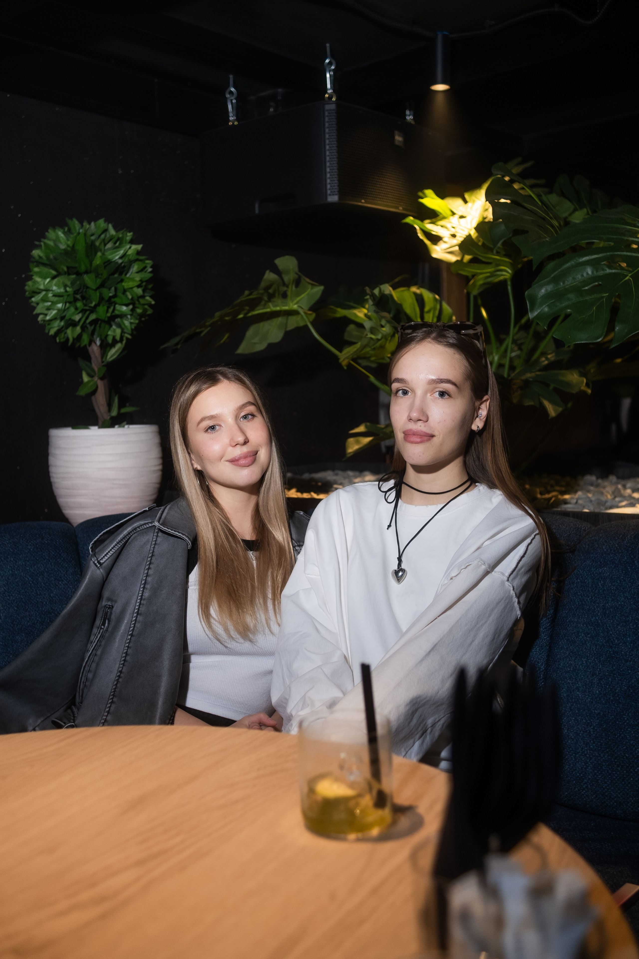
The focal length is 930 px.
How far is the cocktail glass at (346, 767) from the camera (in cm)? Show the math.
Edges: (347, 711), (347, 839)
Actual size ≈ 11.8 cm
Size in pixels = 839 - 711 = 128 px
Depth = focal length × actual size / size in pixels = 930 × 11.8 / 128 = 85.7 cm
